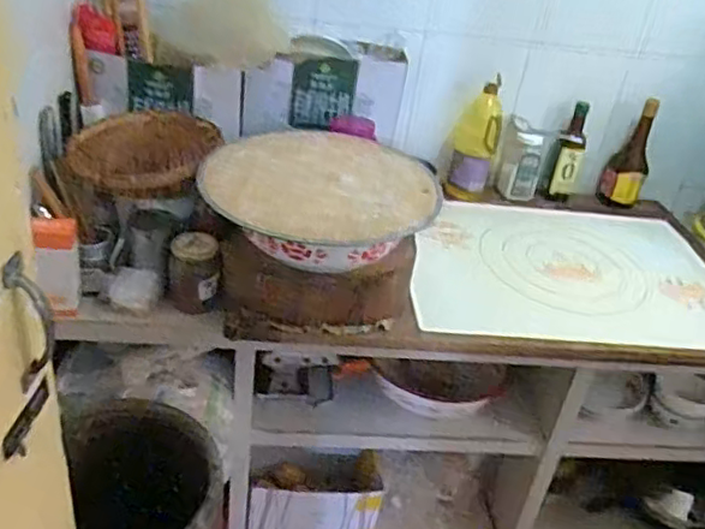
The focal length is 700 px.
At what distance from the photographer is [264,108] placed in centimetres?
148.1

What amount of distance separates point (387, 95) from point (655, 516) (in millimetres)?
1332

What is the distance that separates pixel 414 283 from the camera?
133.0 centimetres

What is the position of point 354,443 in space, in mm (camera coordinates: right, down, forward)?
(5, 440, 1723)

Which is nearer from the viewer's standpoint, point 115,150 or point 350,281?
point 350,281

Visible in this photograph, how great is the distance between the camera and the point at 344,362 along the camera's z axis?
5.297 feet

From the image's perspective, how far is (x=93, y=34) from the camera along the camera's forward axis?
1.375 meters

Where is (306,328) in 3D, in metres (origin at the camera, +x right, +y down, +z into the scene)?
(-0.079, 0.110, 1.198)

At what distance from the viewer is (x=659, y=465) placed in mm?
1848

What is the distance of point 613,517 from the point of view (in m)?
1.900

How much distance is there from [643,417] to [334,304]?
984 millimetres

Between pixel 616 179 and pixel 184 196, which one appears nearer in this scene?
pixel 184 196

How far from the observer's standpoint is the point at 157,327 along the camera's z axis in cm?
132.5

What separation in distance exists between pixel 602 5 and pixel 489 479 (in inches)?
45.85

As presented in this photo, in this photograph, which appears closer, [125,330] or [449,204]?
[125,330]

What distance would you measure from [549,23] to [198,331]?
1.032 m

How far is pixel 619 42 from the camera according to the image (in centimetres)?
165.4

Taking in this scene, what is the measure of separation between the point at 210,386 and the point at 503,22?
101.9cm

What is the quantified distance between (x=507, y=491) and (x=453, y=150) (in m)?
0.852

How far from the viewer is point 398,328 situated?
1.238 meters

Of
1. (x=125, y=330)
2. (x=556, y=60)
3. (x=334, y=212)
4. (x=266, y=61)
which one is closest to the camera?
(x=334, y=212)

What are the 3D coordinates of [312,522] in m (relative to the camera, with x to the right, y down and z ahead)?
(-0.097, 0.630, 1.707)

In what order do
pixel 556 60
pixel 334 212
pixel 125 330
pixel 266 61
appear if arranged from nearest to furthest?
pixel 334 212, pixel 125 330, pixel 266 61, pixel 556 60
